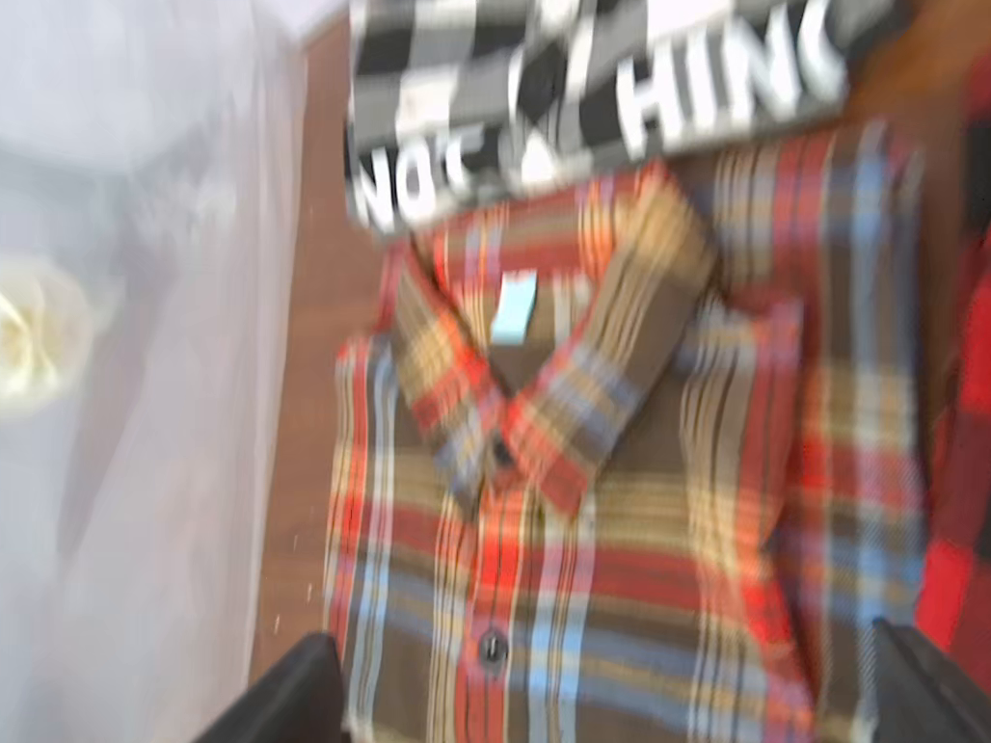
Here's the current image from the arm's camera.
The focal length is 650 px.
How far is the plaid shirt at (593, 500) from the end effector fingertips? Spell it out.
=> one hundred seventy-nine millimetres
